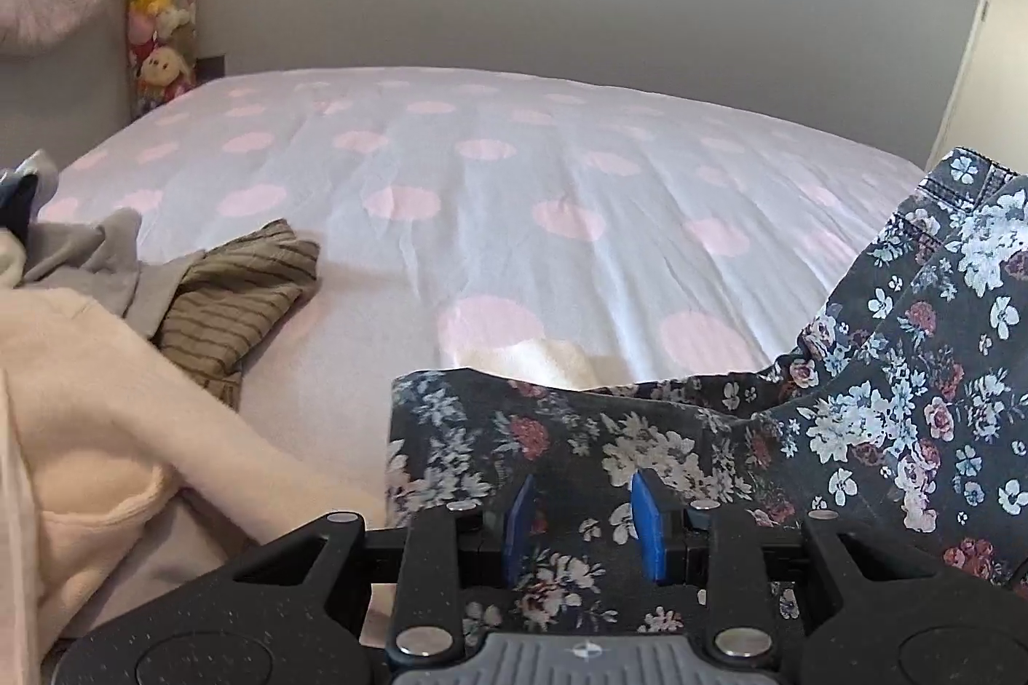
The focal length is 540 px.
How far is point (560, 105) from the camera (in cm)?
79.0
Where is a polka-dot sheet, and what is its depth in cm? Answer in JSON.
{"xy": [509, 172], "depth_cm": 51.9}
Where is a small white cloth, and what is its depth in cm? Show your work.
Location: (539, 358)
Edge pixels: (469, 350), (594, 369)
Span in the image = √((594 − 469)² + (369 − 350)²) = 126 px
Real span ≈ 7.2 cm
Distance from the camera = focal length × real span / span in the image = 540 × 7.2 / 126 = 30.9 cm
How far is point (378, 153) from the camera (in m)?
0.517
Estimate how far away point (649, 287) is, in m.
0.396
